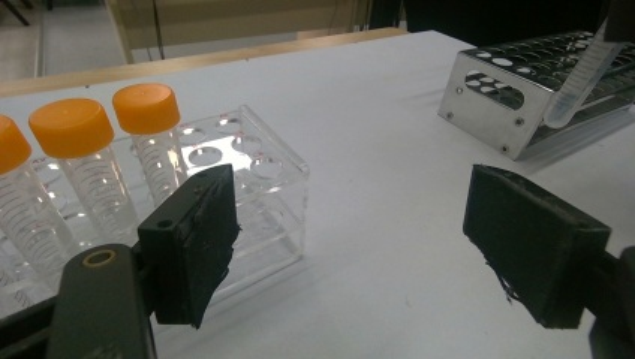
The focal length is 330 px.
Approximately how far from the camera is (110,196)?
12.1 cm

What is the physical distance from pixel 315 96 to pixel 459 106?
16.3cm

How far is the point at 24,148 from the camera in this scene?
100mm

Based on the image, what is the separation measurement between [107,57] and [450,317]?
2604mm

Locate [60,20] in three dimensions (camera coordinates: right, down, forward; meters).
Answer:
(-2.134, -1.329, 2.685)

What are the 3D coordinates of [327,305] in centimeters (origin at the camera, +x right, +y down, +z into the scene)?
(0.6, 7.4, 18.9)

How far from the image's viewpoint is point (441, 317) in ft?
0.618

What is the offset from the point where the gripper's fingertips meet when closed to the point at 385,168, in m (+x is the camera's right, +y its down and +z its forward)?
(0.052, -0.012, 0.181)

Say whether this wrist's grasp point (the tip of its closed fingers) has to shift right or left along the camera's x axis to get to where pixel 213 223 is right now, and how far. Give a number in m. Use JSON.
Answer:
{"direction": "left", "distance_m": 0.035}

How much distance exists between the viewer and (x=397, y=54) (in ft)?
1.722

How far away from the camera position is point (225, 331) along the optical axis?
174 mm

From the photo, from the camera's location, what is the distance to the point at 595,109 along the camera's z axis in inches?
13.84

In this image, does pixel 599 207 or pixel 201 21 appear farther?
pixel 201 21

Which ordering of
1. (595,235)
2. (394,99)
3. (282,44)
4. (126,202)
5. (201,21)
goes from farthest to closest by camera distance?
(201,21)
(282,44)
(394,99)
(126,202)
(595,235)

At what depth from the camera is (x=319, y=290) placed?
19.7cm

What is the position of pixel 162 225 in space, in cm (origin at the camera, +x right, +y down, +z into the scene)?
(-3.1, 0.9, 6.6)

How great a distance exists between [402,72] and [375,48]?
9.8 centimetres

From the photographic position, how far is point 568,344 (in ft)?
0.595

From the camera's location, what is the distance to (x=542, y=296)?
7.0cm

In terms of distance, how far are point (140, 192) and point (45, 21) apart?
11.488ft

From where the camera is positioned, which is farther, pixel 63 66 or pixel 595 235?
pixel 63 66

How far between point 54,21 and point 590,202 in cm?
359.3

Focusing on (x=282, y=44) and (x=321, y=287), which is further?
(x=282, y=44)

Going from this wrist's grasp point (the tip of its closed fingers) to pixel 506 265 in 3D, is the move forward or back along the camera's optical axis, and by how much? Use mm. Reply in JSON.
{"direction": "back", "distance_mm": 30}

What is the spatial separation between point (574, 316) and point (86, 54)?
9.069ft

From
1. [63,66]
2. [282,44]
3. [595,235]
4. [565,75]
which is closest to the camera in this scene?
[595,235]

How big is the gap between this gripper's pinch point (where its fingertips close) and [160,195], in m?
0.069
